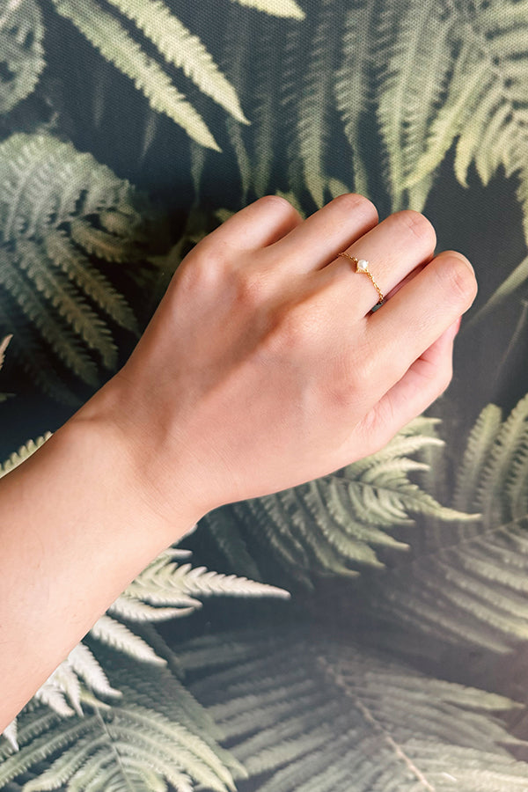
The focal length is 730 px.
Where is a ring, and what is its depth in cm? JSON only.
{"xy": [366, 271], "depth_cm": 20.3}
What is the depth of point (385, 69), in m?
0.220
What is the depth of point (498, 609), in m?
0.267
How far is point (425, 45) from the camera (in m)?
0.216
